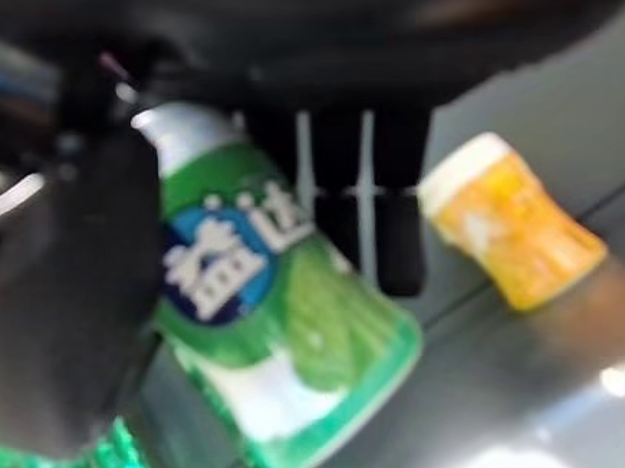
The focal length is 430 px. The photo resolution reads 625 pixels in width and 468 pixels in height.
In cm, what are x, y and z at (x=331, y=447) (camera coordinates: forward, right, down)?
(7.8, 0.3, 3.7)

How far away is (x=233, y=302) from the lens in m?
0.077

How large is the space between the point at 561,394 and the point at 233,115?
0.257 feet

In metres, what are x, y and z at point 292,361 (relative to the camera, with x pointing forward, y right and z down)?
(0.078, -0.004, 0.022)

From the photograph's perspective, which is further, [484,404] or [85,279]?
[484,404]

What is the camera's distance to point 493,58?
0.055 meters

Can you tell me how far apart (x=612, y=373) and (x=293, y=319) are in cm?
5.0

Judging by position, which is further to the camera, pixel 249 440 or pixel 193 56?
pixel 249 440

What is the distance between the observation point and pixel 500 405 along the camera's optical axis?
0.283 feet

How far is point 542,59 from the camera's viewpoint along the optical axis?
0.194 feet

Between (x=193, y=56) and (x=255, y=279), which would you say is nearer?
(x=193, y=56)

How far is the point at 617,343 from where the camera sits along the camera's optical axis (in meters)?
0.074

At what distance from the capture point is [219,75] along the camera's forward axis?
62 millimetres

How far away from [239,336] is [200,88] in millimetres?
43

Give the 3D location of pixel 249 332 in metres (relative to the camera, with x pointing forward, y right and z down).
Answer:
(0.077, -0.011, 0.017)

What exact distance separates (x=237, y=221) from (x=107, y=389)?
1.29 inches

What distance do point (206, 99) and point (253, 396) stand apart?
0.181 ft

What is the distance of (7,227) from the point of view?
50mm

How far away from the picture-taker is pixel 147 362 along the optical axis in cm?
7.2

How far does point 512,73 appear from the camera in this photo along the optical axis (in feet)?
0.892
